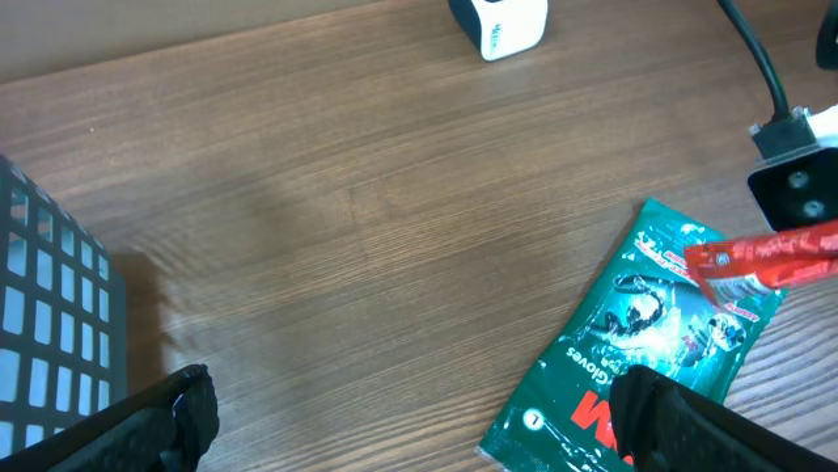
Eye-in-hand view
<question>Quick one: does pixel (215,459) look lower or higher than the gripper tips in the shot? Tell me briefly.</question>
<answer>In the shot, pixel (215,459) appears lower than the gripper tips.</answer>
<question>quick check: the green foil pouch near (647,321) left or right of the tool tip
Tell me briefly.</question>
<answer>Right!</answer>
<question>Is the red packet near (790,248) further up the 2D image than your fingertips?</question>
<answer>Yes.</answer>
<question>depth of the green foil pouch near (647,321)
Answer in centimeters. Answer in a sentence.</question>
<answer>I'd estimate 36.0 centimeters.</answer>
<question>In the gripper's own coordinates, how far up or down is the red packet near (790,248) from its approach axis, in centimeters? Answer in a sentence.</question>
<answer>The gripper's vertical error to the red packet near (790,248), expressed in its own frame, is 2.8 centimeters down.</answer>
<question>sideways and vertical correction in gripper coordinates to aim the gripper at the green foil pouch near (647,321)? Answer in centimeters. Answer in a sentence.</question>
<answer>Move the gripper 19.5 centimeters to the right and 15.1 centimeters down.</answer>
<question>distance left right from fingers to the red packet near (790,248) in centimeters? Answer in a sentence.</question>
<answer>My estimate is 19.1 centimeters to the right.</answer>
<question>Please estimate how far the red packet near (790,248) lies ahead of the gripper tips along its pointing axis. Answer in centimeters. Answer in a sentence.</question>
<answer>The red packet near (790,248) is 12.1 centimeters ahead.</answer>
